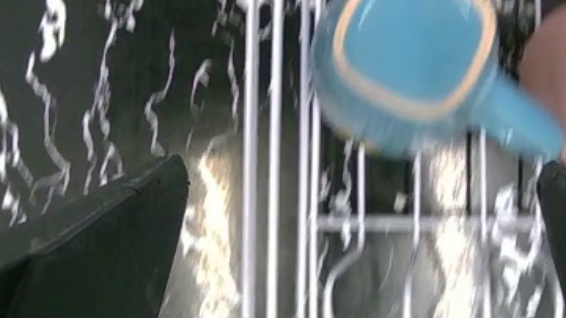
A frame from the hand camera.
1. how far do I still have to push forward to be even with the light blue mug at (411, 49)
0.061 m
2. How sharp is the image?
Somewhat blurry, especially near the top right.
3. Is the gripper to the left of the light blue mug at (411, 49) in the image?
Yes
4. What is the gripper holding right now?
Nothing; its jaws look empty.
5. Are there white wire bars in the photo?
Yes, several white bars.
